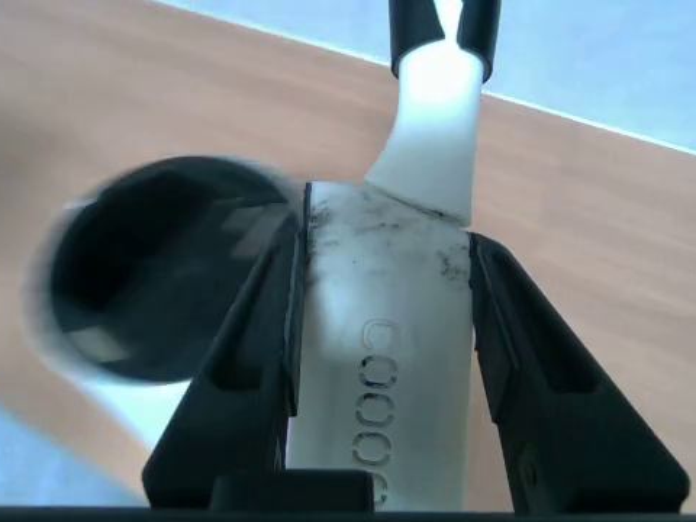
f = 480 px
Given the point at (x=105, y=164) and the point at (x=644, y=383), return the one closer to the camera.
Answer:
The point at (x=644, y=383).
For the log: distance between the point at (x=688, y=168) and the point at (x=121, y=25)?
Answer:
33.7 in.
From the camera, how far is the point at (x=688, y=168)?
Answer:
21.8 in.
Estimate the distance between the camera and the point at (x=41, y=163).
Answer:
22.9 in.
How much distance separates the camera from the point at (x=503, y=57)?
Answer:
22.5 in.
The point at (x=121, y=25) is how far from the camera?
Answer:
30.9 in.
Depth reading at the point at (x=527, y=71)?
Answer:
22.6 in.
